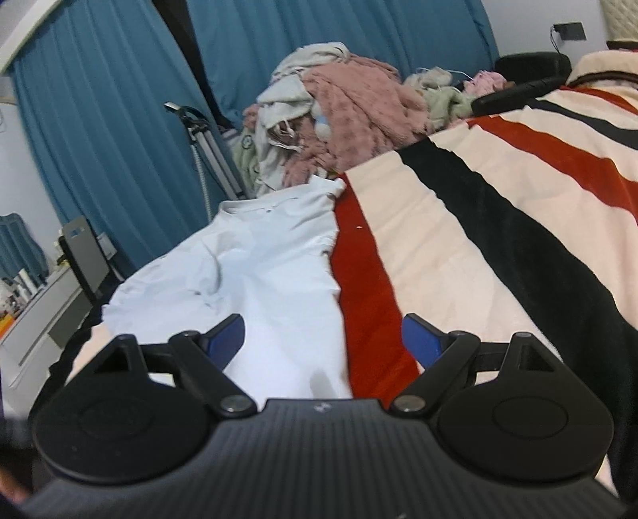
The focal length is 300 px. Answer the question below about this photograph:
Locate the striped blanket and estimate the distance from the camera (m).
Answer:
(499,240), 0.299 m

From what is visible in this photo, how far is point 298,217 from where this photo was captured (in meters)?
0.483

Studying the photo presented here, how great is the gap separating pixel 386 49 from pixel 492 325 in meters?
1.564

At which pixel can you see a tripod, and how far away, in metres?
(207, 148), 1.390 metres

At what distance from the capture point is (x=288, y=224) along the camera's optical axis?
1.578 ft

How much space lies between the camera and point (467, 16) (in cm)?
111.0

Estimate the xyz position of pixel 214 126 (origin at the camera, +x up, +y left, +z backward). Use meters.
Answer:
(0.710, 0.626, -1.510)

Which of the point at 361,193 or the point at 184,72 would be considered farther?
the point at 184,72

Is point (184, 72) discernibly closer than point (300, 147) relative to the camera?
No

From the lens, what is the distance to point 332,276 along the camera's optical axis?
345mm

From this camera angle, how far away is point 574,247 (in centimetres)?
23.1

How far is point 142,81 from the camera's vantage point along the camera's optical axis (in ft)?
4.478

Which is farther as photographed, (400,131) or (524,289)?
(400,131)

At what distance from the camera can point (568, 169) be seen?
12.53 inches

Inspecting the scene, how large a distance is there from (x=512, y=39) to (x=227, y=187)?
70.93 inches

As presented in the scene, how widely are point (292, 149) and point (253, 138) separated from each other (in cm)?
28.5

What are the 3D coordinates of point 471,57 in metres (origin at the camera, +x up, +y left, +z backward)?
(1.079, -0.824, -1.244)

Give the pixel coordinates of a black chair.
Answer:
(526, 76)

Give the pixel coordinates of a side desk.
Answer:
[44,304]

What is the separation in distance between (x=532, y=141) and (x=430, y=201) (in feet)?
0.852

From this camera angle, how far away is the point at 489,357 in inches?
3.09
